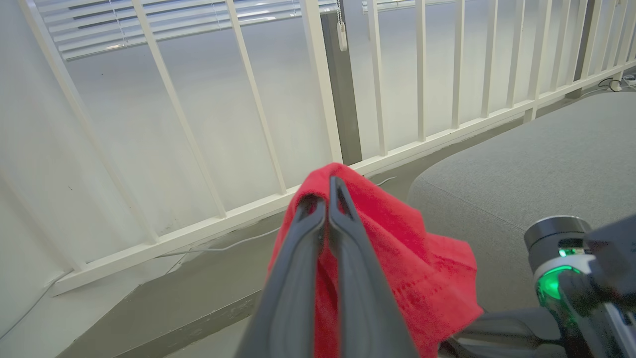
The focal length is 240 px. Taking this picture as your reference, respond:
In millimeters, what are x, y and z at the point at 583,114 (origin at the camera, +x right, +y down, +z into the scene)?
(775, -164, 659)

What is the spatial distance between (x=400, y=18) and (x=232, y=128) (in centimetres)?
82.3

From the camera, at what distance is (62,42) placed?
0.514 metres

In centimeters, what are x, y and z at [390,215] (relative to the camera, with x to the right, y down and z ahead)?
(3.3, 2.0, 10.9)

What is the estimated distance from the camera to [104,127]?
714 mm

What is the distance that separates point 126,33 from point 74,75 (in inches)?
10.33

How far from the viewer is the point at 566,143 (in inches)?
21.29

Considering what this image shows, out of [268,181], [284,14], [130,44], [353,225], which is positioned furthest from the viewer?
[268,181]

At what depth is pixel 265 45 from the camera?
2.716 feet

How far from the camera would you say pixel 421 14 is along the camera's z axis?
2.540ft

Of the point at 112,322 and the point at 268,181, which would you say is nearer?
the point at 112,322

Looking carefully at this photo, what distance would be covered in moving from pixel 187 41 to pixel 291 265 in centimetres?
87.6

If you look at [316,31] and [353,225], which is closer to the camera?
[353,225]

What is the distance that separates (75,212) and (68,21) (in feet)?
1.555

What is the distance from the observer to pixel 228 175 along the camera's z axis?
92.9cm

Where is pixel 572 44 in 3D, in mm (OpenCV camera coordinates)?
(1327, -656, 1166)

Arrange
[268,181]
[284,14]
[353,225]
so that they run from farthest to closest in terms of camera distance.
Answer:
[268,181] > [284,14] > [353,225]

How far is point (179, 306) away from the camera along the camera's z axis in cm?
68.3

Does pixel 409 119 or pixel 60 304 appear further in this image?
pixel 409 119

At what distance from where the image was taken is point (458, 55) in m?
0.881

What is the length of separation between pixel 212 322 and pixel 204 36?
0.845m

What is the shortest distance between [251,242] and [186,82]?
1.935ft

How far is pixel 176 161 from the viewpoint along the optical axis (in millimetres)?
837
